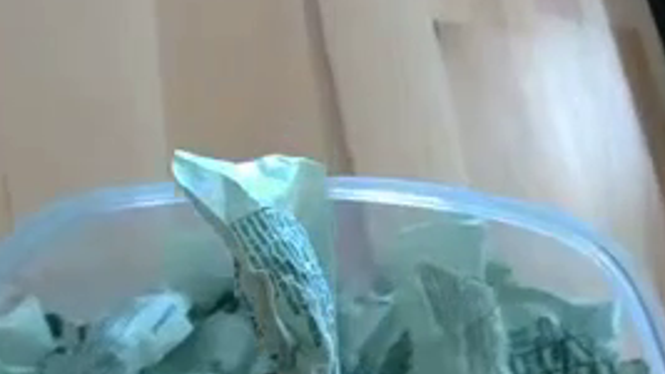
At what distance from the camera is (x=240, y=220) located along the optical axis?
0.11 m

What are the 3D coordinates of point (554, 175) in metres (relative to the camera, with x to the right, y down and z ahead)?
(0.066, -0.003, 0.253)

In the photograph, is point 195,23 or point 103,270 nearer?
point 103,270

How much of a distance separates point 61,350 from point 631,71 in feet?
0.75

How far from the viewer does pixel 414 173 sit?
23.0 centimetres

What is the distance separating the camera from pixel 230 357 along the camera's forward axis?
140 millimetres

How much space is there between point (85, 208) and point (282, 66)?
0.10 metres

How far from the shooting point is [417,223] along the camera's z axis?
16.4 cm

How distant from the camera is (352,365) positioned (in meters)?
0.14

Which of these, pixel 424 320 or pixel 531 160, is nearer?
pixel 424 320

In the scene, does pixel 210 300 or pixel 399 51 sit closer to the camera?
pixel 210 300

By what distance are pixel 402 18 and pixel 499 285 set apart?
11.1 centimetres

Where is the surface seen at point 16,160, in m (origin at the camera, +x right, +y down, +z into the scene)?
(-0.072, -0.006, 0.180)

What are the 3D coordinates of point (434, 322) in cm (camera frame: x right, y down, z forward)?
(1.9, 2.6, 15.5)

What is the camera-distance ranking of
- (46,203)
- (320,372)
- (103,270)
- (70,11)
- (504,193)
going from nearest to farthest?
1. (320,372)
2. (103,270)
3. (46,203)
4. (70,11)
5. (504,193)

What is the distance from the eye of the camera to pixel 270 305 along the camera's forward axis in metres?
0.10

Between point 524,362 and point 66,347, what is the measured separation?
0.291ft

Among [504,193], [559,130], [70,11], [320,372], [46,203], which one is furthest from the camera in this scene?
[559,130]

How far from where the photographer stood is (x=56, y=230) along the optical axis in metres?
0.13

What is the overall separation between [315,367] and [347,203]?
2.37 inches

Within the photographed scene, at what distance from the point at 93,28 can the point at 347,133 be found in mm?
72

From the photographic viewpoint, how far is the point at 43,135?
186 mm

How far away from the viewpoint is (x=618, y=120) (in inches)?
10.90
